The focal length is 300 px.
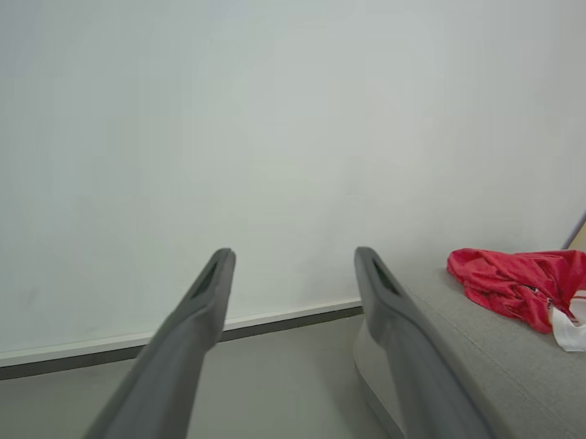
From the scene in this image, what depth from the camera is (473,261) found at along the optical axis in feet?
1.781

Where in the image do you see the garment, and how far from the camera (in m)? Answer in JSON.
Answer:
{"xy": [519, 280], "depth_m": 0.490}

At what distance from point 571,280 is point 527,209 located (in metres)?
0.779

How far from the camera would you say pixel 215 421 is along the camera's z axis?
569 millimetres

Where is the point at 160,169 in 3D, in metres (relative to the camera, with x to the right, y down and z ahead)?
(-0.228, -0.086, 0.509)

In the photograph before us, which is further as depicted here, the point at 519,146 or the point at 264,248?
the point at 519,146

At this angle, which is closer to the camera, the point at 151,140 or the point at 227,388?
the point at 151,140

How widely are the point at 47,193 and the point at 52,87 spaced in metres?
0.161

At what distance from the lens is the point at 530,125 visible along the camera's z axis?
87.4 cm

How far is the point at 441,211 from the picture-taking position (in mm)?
882

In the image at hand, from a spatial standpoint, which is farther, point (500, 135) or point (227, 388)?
point (500, 135)

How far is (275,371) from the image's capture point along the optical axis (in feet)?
2.312

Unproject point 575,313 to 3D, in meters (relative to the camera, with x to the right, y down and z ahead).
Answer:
(0.426, 0.142, 0.429)

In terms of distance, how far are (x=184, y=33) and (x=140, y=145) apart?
18.1 cm

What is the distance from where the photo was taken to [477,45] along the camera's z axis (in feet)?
2.184

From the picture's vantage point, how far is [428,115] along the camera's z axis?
699mm

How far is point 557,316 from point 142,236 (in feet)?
2.286

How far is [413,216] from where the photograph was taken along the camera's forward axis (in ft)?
2.759
